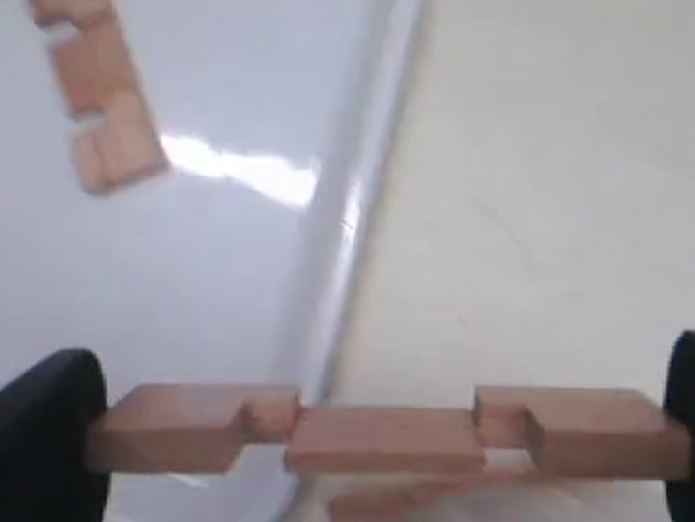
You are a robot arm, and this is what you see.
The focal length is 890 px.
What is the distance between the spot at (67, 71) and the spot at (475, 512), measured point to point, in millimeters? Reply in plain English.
In the real scene, the spot at (67, 71) and the spot at (475, 512) are separated by 180 millimeters, point to point.
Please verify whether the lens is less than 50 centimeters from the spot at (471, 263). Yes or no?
yes
